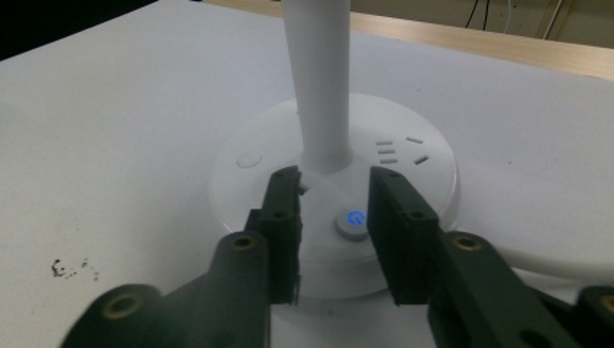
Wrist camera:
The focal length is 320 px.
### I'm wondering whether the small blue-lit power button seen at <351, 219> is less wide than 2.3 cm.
Yep

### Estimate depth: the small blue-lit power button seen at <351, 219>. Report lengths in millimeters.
118 mm

